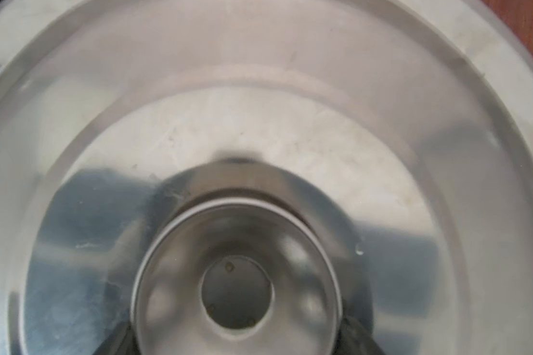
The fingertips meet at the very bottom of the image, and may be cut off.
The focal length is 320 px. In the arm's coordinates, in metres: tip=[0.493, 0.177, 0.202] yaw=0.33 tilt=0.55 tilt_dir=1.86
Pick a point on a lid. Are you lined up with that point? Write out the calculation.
Lid: pixel (252, 55)
Where the gripper would land: (244, 330)
Gap right in the picture ~ 0.003 m
Gap up in the picture ~ 0.082 m
Picture right, in the arm's axes = (cos(yaw), sin(yaw)) = (cos(0.33), sin(0.33)) = (0.946, 0.324)
Picture up, in the arm's axes = (-sin(yaw), cos(yaw)) = (-0.324, 0.946)
Move = gap right * picture right + gap up * picture up = 0.003 * (0.946, 0.324) + 0.082 * (-0.324, 0.946) = (-0.024, 0.079) m
Goal = tip + move = (0.493, 0.177) + (-0.024, 0.079) = (0.469, 0.256) m
Distance to move = sqrt((-0.024)**2 + 0.079**2) = 0.083 m
Lined up (within 0.02 m)? 0.083 >= 0.02, so no
